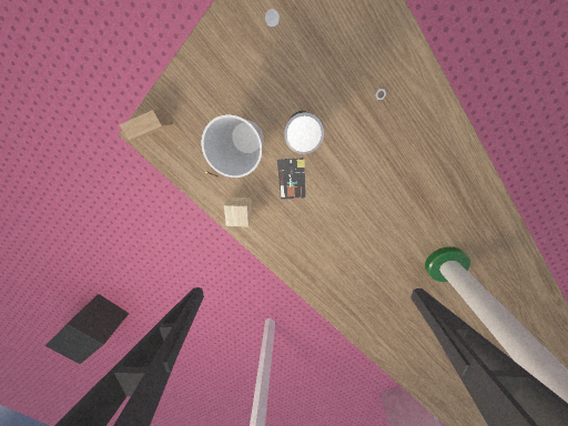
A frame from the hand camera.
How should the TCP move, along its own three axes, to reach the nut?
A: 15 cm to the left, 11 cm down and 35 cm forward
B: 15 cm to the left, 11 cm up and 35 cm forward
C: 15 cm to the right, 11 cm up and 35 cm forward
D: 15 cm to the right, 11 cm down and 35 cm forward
C
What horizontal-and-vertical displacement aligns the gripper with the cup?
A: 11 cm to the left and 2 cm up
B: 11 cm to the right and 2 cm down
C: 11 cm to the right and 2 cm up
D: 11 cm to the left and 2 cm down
A
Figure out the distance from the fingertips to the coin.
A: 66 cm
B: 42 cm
B
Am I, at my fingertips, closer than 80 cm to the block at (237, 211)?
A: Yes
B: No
A
